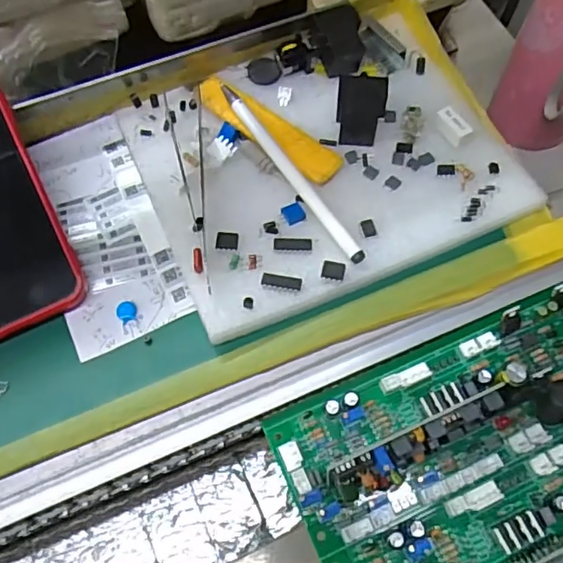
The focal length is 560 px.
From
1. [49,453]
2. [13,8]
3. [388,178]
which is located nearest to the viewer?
[49,453]

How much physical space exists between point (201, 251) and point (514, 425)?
17.0 cm

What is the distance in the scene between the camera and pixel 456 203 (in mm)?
291

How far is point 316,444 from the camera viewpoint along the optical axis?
262 mm

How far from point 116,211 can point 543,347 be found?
232mm

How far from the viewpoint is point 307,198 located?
0.288 metres

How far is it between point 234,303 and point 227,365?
30 millimetres

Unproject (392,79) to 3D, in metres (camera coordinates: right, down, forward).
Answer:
(0.066, -0.119, 0.332)

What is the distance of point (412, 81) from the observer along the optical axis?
1.084 feet

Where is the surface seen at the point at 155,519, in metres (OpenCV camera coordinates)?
(-0.076, 0.143, 0.339)

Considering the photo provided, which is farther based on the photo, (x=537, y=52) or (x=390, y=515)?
(x=537, y=52)

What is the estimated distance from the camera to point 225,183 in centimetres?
29.8

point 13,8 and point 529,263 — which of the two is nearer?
point 529,263

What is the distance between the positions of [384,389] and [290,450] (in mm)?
54

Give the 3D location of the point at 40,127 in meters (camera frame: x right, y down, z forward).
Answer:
(-0.136, -0.086, 0.316)

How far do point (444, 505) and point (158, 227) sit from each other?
192 millimetres

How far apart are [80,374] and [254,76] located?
19.6cm

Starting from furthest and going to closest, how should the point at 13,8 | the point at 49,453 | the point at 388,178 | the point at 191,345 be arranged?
1. the point at 13,8
2. the point at 388,178
3. the point at 191,345
4. the point at 49,453

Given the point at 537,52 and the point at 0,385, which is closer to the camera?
the point at 0,385

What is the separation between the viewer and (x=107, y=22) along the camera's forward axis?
38.5 cm

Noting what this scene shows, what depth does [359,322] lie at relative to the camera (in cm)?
27.3

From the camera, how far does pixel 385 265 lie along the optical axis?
27.8cm

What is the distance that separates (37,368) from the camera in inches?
10.61
